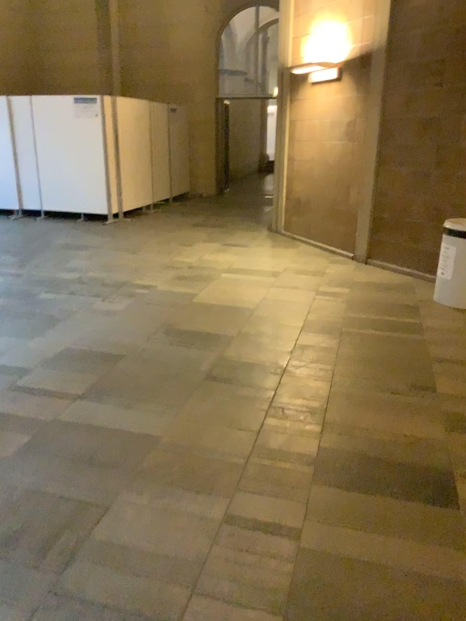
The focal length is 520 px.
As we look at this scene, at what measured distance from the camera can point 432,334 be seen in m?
3.87

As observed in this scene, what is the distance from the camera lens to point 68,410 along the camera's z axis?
2.75 metres

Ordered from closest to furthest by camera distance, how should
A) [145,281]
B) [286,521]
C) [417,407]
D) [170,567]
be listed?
[170,567], [286,521], [417,407], [145,281]

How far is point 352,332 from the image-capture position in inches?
153

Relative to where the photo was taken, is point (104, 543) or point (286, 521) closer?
point (104, 543)

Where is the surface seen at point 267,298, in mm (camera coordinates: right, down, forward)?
(313, -48, 4617)

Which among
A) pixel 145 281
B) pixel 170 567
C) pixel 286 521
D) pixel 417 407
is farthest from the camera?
pixel 145 281

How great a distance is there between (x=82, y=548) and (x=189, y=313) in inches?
98.8

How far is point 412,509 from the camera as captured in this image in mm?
2064

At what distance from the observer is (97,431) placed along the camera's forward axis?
2.56 m

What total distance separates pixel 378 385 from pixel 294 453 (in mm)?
922

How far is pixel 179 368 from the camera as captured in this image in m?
3.26

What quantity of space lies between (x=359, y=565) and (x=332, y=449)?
2.30ft

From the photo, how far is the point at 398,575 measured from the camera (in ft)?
5.78

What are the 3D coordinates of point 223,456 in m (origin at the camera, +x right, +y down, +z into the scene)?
(-0.04, 0.71, 2.39)

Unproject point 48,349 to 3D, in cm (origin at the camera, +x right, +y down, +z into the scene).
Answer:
(-124, 31, 349)

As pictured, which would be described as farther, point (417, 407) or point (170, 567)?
point (417, 407)

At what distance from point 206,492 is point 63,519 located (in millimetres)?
568

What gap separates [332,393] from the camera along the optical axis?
2.99 m

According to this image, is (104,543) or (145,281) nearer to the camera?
(104,543)

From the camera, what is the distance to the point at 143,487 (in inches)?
85.2

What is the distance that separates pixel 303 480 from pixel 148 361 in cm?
146

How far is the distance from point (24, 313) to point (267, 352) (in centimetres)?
201
